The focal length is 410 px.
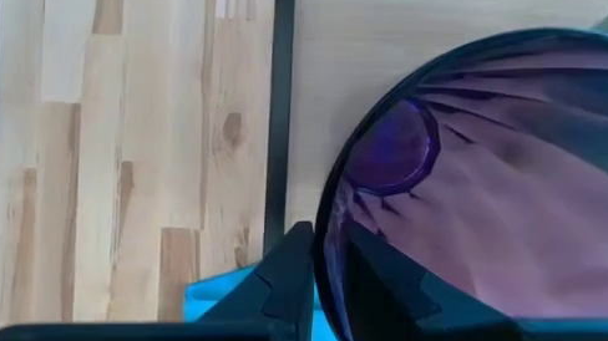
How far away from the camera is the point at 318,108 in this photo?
0.810 feet

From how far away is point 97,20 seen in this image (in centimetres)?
40.0

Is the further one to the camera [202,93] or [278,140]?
[202,93]

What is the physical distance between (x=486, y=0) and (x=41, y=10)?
41.5 cm

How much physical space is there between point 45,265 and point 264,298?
0.434 m

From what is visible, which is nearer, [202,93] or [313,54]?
[313,54]

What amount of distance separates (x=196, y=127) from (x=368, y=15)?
8.57 inches

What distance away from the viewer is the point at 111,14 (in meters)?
0.400

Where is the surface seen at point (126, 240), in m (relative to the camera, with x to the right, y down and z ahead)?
(-0.180, 0.071, 0.401)

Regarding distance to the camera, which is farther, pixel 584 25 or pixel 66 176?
pixel 66 176

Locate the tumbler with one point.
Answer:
[508,194]

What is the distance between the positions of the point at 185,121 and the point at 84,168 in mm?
115

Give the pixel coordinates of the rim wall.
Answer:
(337, 224)

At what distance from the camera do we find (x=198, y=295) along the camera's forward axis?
39.7cm

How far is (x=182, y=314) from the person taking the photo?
1.315 ft

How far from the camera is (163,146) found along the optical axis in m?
0.400

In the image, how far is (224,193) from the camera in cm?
39.8

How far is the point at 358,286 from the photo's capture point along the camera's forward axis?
0.282 feet

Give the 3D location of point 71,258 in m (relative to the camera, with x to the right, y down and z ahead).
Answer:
(-0.237, 0.090, 0.403)
